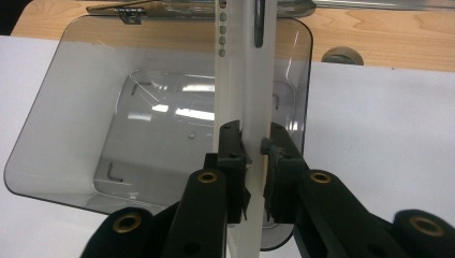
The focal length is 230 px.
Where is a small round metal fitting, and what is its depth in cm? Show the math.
Position in the image: (342, 55)
Edge pixels: (326, 53), (361, 56)
Apparent size = √((361 - 326)² + (56 - 53)²) = 35 px
Physical size ≈ 4.3 cm
Distance from the camera = focal length × physical size / apparent size = 230 × 4.3 / 35 = 28.3 cm
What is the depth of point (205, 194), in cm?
6.5
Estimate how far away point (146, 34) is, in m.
0.25
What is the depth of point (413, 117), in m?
0.24
